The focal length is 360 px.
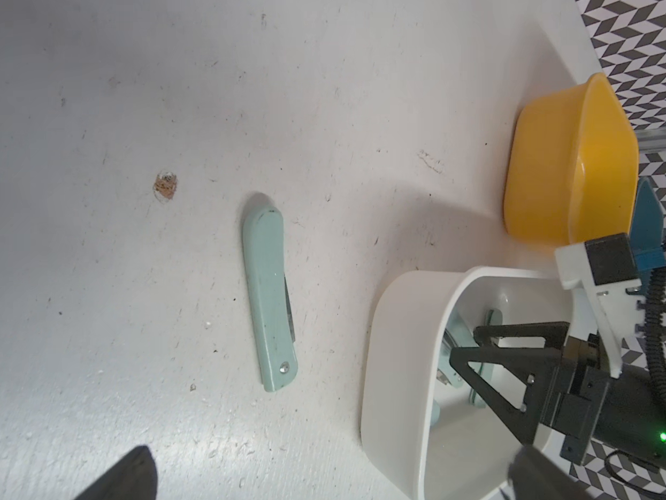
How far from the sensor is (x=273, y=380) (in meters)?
0.208

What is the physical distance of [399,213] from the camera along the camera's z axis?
0.951 ft

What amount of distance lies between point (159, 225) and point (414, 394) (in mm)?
179

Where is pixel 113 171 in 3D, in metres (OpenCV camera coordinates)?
(-0.097, -0.032, 0.153)

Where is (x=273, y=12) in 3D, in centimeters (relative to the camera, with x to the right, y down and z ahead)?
(-3.4, -12.4, 19.9)

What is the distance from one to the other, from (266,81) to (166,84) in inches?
2.23

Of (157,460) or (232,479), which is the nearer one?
(157,460)

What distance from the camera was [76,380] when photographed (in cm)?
15.0

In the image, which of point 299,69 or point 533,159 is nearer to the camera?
point 299,69

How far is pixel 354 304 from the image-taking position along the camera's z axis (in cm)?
26.5

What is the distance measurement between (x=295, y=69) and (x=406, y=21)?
0.116m

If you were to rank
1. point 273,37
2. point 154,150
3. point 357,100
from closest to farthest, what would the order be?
point 154,150 < point 273,37 < point 357,100

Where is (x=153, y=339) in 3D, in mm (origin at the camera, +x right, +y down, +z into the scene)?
(-88, 41, 171)

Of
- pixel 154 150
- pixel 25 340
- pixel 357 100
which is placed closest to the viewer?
pixel 25 340

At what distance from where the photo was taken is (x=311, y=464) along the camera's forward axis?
0.820ft

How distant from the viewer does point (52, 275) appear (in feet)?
0.462

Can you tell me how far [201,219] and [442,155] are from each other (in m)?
0.221

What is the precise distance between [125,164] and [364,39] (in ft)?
0.583

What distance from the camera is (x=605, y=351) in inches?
10.74

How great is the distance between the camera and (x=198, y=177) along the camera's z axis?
0.179 metres

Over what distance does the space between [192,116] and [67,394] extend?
0.428ft

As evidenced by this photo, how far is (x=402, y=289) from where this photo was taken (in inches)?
10.66

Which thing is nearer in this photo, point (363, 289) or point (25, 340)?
point (25, 340)
